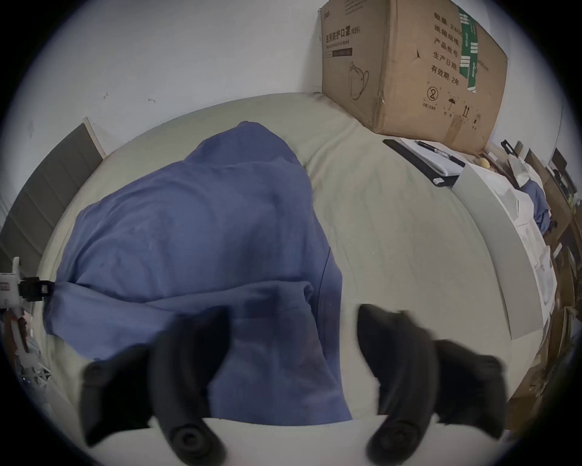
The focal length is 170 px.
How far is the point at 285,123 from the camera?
0.363m

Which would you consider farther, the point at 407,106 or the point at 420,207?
the point at 407,106

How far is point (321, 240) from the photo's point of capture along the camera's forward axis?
18.7 cm

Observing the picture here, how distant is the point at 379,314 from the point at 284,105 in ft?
2.095

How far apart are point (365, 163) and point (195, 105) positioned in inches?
36.81

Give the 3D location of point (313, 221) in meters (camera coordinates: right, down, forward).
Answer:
(0.027, -0.014, 0.203)

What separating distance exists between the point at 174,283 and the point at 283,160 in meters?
0.250

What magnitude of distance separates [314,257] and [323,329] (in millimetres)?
74

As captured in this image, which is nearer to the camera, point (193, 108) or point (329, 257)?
point (329, 257)

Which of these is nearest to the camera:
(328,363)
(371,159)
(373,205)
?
(328,363)

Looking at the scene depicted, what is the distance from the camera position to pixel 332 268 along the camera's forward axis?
16.3cm

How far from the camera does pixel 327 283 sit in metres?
0.161

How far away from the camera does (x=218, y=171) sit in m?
0.281

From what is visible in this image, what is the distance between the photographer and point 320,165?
24.2 centimetres

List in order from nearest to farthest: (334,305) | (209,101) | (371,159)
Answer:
(334,305) < (371,159) < (209,101)

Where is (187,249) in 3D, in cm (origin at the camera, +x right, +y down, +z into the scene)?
(-13.7, 2.1, 20.2)

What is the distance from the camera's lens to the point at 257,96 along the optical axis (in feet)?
2.189

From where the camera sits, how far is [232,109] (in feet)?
1.713

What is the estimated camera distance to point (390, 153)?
0.893 ft

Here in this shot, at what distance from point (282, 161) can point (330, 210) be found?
0.140 metres

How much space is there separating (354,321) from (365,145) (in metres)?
0.304

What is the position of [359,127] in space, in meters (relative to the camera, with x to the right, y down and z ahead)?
(0.167, -0.255, 0.346)

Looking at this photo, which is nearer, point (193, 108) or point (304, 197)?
point (304, 197)
